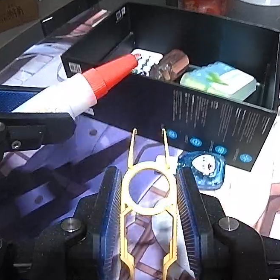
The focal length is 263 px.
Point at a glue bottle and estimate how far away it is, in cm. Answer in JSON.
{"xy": [80, 91], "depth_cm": 14.5}
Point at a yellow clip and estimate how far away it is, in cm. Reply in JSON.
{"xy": [148, 199], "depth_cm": 19.8}
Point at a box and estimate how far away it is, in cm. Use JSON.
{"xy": [221, 110], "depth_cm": 17.4}
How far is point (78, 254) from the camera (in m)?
0.070
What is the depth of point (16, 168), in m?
0.221
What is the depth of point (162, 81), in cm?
18.0
